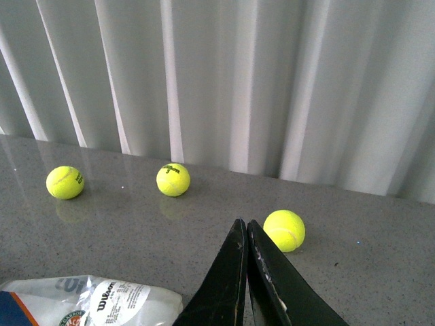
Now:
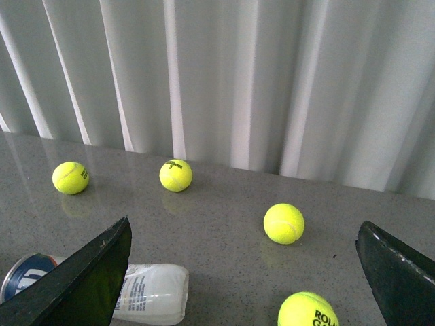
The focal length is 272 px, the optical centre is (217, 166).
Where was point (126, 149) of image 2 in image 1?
[123, 152]
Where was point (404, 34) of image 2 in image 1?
[408, 35]
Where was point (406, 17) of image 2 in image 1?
[410, 18]
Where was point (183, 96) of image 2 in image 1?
[181, 98]
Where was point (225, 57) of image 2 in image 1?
[224, 58]
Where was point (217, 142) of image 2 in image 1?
[215, 145]
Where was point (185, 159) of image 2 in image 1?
[182, 162]
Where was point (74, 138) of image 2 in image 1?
[70, 140]
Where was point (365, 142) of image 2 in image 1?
[366, 146]
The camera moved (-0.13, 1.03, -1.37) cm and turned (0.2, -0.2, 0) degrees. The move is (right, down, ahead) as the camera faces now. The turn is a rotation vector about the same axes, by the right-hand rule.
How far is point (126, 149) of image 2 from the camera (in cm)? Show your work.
Match in image 1: (123, 152)
Lens distortion: small
Without the rotation = (123, 152) rotated by (-0.2, 0.2, 0) degrees = (124, 153)
Parallax in y = 153 - 149 = 4 px, too small to triangulate
Depth by eye ≈ 74.5 cm
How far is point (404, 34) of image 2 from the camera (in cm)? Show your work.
Match in image 1: (408, 35)
Lens distortion: small
Without the rotation = (408, 35) rotated by (-0.2, 0.2, 0) degrees = (409, 36)
Parallax in x = 409 - 404 = 5 px, too small to triangulate
Depth by eye ≈ 46.9 cm
